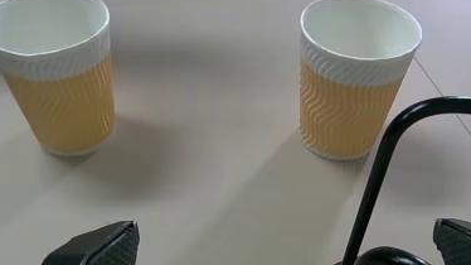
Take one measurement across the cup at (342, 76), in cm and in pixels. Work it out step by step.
Actual span ≈ 6.1 cm
Opposite edges: (301, 76), (402, 78)
Span in the image = √((402 - 301)² + (78 - 76)²) = 101 px
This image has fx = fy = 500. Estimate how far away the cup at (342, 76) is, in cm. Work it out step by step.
Distance from the camera = focal length × actual span / span in the image = 500 × 6.1 / 101 = 30.2 cm
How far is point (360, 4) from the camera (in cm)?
31.7
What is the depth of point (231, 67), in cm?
40.8
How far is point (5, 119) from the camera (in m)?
0.364
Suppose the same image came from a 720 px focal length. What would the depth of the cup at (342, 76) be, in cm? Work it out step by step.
Distance from the camera = focal length × actual span / span in the image = 720 × 6.1 / 101 = 43.5 cm
